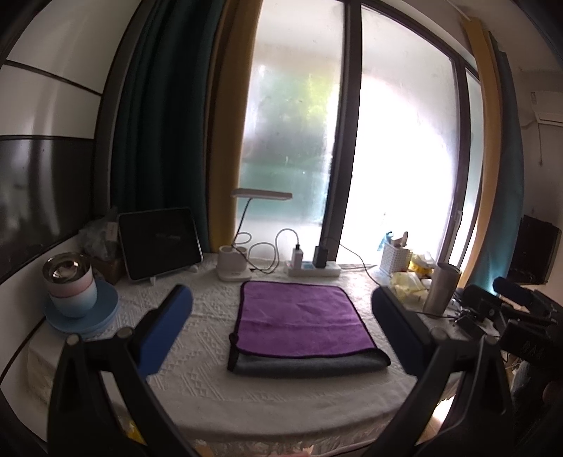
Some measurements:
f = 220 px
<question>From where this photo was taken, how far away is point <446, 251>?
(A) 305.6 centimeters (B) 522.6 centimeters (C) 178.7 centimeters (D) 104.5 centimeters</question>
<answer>(D) 104.5 centimeters</answer>
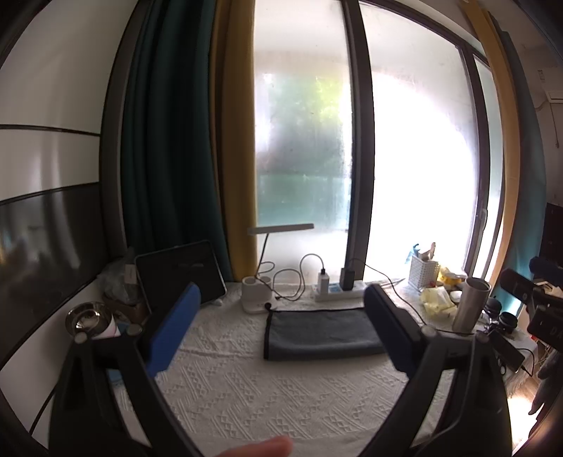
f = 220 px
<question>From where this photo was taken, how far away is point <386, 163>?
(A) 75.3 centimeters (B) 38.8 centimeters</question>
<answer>(A) 75.3 centimeters</answer>
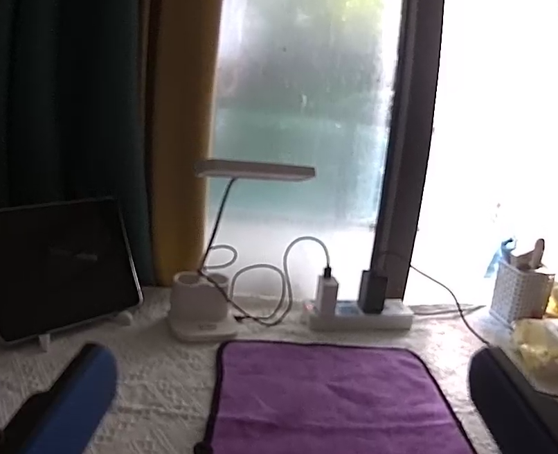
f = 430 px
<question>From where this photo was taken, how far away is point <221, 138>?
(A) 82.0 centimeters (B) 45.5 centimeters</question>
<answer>(A) 82.0 centimeters</answer>
